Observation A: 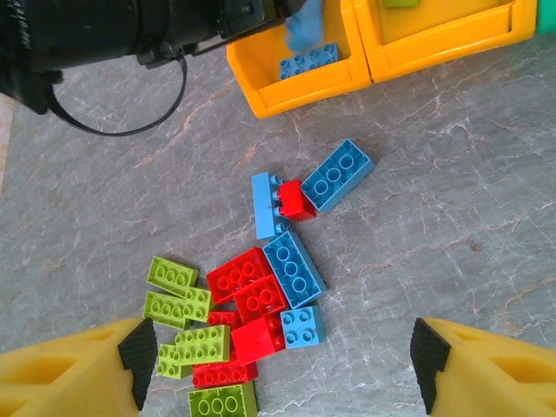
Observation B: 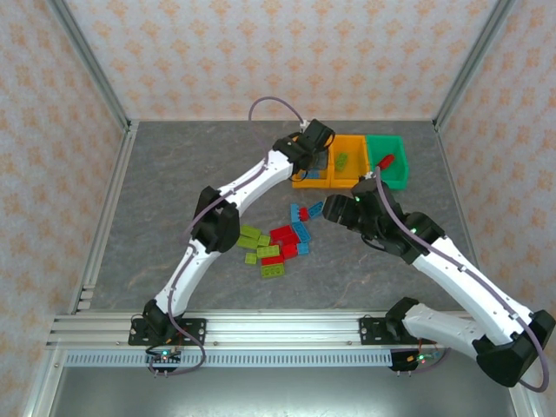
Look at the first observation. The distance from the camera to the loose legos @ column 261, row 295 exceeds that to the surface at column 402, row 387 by 47 mm.
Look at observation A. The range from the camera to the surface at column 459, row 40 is 265 mm.
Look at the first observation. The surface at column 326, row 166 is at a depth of 317 mm.
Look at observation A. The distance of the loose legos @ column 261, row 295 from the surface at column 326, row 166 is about 135 mm.
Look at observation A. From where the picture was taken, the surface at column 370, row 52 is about 284 mm away.
